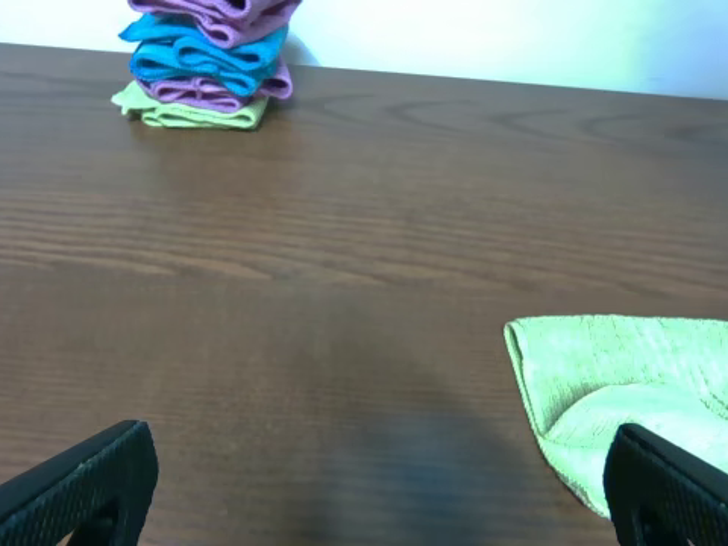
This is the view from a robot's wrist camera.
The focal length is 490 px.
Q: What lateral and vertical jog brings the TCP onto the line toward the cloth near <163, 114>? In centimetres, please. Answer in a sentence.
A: Aiming the tool tip at the cloth near <163, 114> without moving forward requires 19.0 cm to the left and 0.8 cm up.
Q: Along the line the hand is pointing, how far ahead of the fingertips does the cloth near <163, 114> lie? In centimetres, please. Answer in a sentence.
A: Along where the gripper points, the separation between its tips and the cloth near <163, 114> is 38.3 cm.
